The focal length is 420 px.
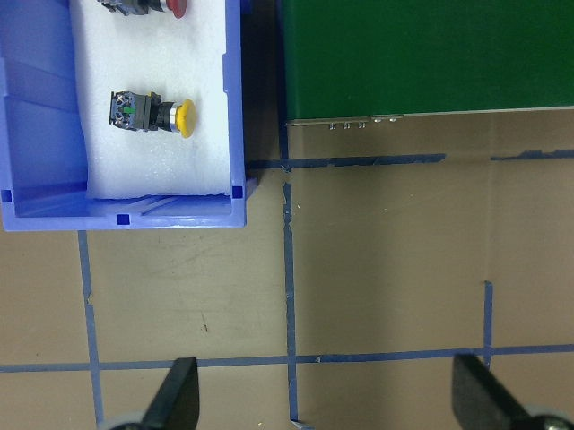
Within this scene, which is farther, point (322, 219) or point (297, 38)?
point (322, 219)

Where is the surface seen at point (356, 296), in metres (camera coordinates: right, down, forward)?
(0.081, 0.096, 0.500)

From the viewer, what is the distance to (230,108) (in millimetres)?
334

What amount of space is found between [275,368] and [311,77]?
13.45 inches

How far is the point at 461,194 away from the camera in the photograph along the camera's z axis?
485mm

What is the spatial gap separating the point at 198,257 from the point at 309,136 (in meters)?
0.19

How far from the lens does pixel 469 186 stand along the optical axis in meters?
0.48

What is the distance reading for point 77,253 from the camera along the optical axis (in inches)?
19.21

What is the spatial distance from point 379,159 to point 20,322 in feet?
1.54

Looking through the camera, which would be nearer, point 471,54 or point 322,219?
point 471,54

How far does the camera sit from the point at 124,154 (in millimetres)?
439

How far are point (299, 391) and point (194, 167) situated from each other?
302mm

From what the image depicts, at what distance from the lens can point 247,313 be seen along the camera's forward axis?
19.71 inches

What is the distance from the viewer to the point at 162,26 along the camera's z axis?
0.42m

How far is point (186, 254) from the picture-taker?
1.607 feet

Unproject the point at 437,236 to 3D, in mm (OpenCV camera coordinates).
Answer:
(175, 23, 492)

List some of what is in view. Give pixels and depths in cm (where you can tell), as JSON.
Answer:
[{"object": "red button", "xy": [147, 6]}, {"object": "yellow button", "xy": [152, 115], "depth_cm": 41.2}]

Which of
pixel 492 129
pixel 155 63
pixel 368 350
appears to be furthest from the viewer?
pixel 368 350
